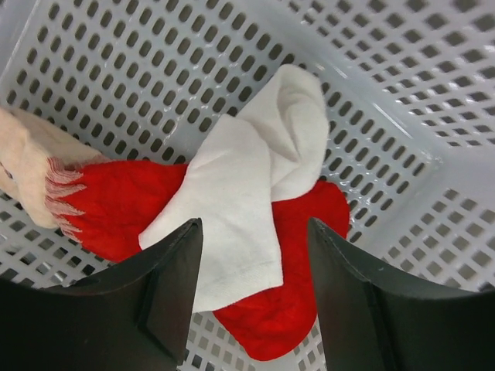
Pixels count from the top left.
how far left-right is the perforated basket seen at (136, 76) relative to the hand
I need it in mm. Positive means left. 76
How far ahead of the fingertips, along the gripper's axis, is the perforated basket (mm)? 95
